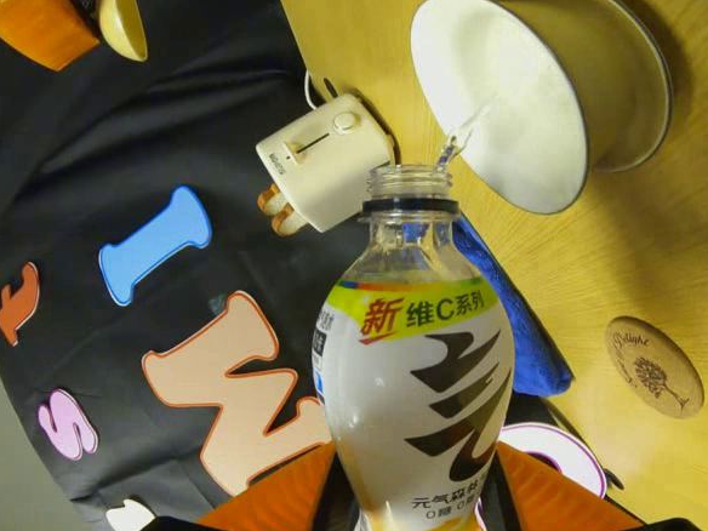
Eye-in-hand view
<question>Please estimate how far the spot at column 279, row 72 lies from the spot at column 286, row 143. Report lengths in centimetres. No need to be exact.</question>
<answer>62 cm.</answer>
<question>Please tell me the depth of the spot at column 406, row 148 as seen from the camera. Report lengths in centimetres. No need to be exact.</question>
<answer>46 cm.</answer>
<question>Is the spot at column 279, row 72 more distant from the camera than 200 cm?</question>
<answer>No.</answer>
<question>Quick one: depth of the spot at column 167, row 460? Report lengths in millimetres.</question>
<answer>694 mm.</answer>
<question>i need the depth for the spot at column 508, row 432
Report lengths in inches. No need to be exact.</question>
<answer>22 in.</answer>
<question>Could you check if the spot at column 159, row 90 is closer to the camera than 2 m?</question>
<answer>Yes.</answer>
